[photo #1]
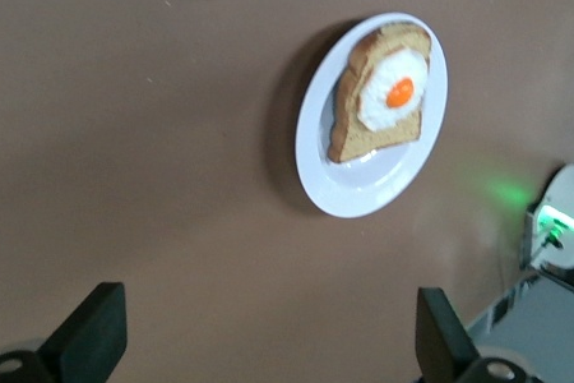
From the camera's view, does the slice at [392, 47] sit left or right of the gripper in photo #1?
Right
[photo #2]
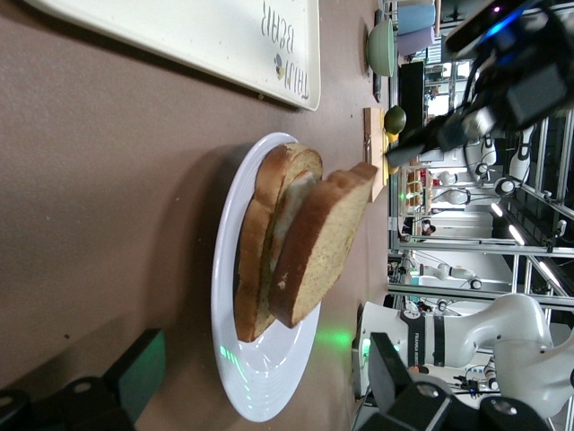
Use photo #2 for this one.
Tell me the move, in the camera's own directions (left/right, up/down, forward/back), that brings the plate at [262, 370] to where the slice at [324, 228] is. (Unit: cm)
Right 4.1 centimeters, up 10.9 centimeters and back 5.9 centimeters
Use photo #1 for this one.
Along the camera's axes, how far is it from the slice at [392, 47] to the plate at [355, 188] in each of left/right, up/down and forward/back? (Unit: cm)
Left 2.8 centimeters, down 14.2 centimeters and forward 7.1 centimeters
